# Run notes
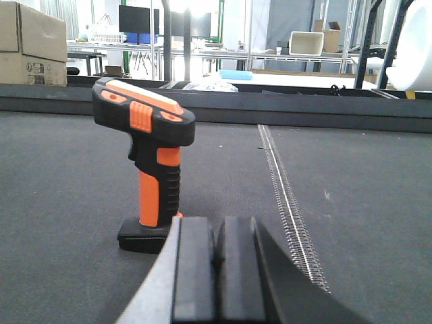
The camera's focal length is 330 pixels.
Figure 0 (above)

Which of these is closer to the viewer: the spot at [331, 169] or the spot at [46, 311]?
the spot at [46, 311]
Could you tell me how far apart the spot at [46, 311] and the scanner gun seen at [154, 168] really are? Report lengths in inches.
6.2 in
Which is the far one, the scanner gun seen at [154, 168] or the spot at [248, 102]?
the spot at [248, 102]
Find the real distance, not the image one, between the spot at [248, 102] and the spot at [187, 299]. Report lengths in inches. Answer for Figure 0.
33.9 in
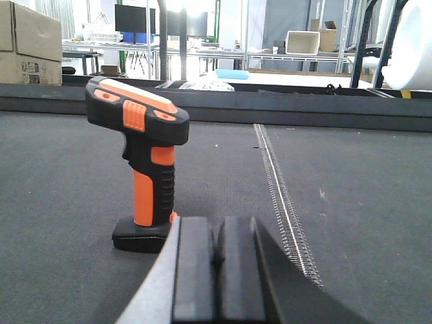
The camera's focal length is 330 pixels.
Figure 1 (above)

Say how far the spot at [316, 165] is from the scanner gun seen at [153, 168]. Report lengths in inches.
15.7 in
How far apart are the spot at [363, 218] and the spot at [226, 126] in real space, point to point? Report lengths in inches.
19.6 in
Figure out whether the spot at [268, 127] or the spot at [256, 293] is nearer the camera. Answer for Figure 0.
the spot at [256, 293]
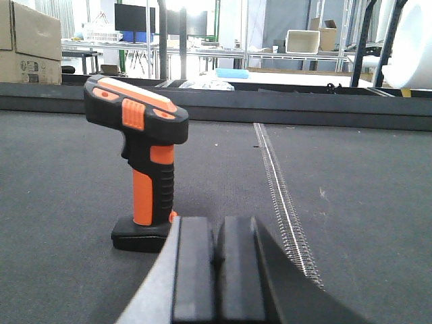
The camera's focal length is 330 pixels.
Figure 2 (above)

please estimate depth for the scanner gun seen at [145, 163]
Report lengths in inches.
13.6 in
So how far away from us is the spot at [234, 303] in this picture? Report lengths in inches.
3.1 in
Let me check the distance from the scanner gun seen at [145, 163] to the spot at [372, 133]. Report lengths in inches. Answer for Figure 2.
27.9 in
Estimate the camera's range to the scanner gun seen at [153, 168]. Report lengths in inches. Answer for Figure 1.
13.7 in
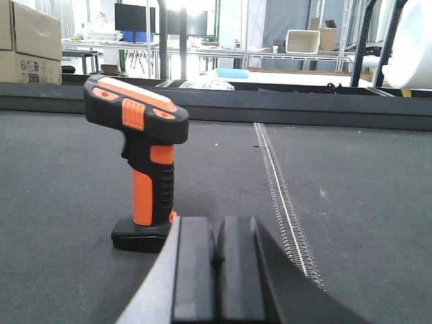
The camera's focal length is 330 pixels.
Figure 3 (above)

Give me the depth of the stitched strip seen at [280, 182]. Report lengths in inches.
22.1 in
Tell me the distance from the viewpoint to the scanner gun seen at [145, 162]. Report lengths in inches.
13.6 in
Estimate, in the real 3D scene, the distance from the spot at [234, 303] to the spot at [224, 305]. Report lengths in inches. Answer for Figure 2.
0.1 in
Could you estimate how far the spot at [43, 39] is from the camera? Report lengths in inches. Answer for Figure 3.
42.5 in
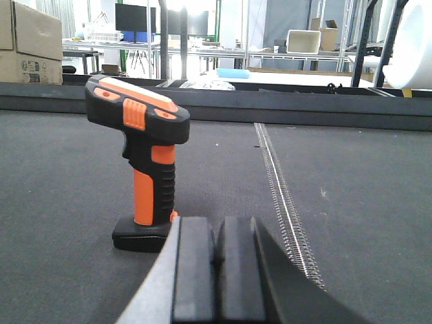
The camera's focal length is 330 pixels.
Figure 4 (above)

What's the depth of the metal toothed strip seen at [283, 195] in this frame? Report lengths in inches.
20.4 in
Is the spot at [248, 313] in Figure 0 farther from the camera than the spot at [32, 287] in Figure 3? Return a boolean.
false
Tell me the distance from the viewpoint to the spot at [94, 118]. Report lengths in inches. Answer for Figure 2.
12.3 in
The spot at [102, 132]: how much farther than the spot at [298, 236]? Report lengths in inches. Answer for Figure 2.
14.9 in
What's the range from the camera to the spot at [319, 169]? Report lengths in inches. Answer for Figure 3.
24.6 in
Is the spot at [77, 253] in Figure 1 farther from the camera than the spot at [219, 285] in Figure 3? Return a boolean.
true
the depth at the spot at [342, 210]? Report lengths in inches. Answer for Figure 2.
18.9 in
